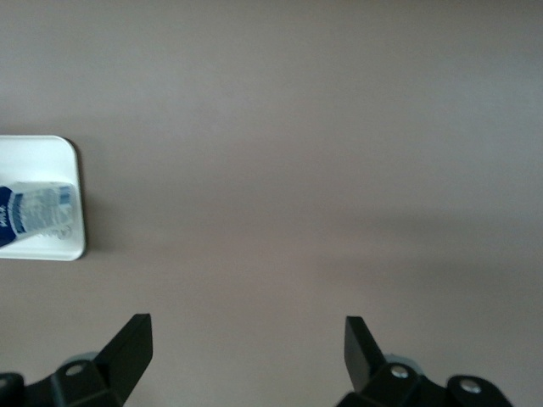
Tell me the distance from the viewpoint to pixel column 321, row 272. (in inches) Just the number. 22.0
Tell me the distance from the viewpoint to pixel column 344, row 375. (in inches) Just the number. 23.2
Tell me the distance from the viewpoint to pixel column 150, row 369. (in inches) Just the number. 24.6
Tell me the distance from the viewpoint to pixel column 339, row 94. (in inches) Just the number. 19.9
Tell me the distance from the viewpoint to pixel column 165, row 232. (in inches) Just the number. 22.5
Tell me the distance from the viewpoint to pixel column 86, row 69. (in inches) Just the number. 21.0
